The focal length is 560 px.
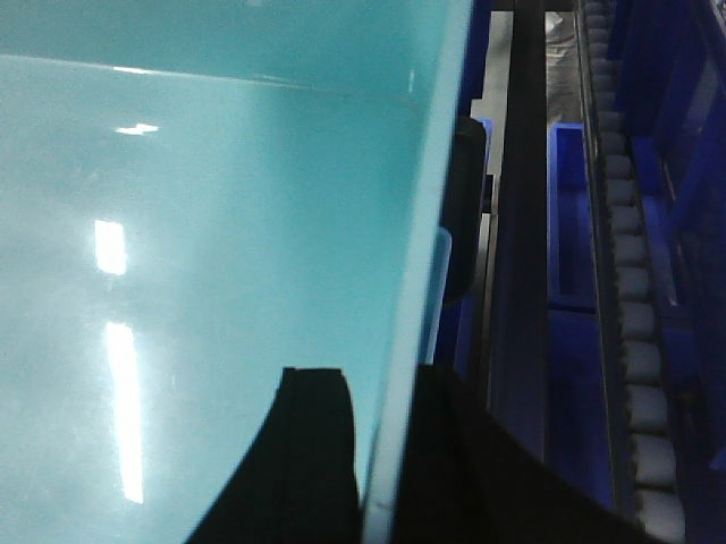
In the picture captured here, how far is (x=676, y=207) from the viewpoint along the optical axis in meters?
0.422

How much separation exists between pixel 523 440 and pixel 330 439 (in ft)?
0.906

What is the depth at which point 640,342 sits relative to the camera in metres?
0.414

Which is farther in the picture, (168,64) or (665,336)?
(665,336)

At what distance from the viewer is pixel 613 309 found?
17.24 inches

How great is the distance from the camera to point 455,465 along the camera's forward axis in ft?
0.266

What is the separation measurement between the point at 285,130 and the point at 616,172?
409 mm

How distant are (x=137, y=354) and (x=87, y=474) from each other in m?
0.041

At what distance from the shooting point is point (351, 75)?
0.223 meters

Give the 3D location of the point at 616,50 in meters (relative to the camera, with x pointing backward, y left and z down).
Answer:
(-0.613, -0.275, -0.220)

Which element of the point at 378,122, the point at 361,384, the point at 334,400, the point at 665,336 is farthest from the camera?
the point at 665,336

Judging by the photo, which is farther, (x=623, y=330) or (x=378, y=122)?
(x=623, y=330)

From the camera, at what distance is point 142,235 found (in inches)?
8.07

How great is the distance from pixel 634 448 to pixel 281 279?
28.4cm

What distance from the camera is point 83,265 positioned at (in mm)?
202

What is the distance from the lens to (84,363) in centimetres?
19.7

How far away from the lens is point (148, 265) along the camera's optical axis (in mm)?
204

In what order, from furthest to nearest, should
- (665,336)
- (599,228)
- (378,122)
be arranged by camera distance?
(599,228) > (665,336) > (378,122)

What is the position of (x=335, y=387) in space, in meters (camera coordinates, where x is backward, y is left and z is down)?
(-0.099, 0.005, 0.024)

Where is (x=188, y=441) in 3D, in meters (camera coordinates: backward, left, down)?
(-0.189, 0.058, 0.063)

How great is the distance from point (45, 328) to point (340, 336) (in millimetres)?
105

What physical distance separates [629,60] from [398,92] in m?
0.427
